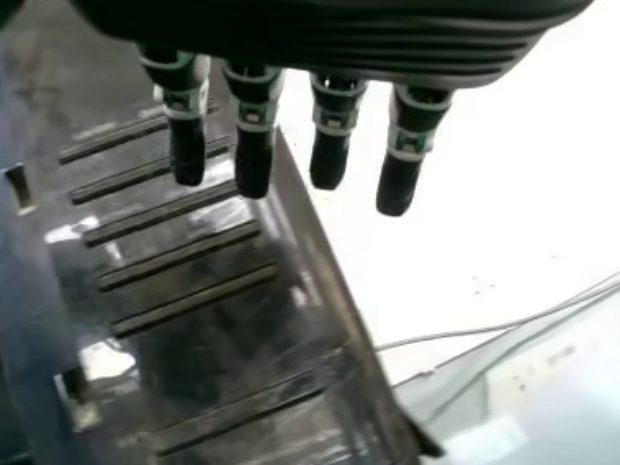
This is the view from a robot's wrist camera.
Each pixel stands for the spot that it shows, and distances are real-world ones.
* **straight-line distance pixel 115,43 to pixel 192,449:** 15.8 centimeters
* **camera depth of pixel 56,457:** 21.6 centimeters
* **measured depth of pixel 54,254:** 21.3 centimeters
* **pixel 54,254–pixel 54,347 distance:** 4.2 centimeters
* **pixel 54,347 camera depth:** 22.8 centimeters
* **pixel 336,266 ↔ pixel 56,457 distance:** 13.6 centimeters
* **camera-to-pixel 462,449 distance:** 65.9 centimeters
